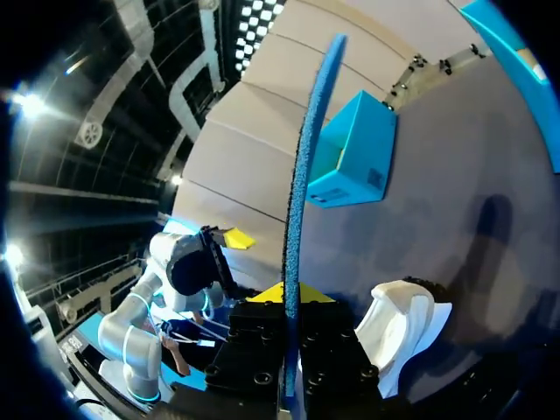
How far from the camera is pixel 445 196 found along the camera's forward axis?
23.6 cm

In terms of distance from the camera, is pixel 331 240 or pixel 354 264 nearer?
pixel 354 264

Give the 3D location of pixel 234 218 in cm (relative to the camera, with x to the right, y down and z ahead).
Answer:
(-62.5, 3.1, 193.0)

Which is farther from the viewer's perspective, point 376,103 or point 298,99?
point 298,99

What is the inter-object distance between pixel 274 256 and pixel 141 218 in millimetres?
4388

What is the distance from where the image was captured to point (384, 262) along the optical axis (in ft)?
1.078

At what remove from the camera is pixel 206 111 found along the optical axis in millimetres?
4388

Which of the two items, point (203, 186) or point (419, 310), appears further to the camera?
point (203, 186)

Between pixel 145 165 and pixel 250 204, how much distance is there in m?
4.035

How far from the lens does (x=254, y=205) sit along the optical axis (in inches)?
75.37

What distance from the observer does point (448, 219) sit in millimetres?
220

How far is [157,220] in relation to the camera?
14.414 ft

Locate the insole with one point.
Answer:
(300,200)

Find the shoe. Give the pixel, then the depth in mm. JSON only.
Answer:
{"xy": [398, 329], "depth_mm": 194}

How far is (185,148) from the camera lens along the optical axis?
4511mm

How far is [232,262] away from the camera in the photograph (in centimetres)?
204.9

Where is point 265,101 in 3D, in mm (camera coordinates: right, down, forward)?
(-322, -1358, 1872)

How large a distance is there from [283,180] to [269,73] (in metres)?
1.433

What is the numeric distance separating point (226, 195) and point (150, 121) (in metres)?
3.621
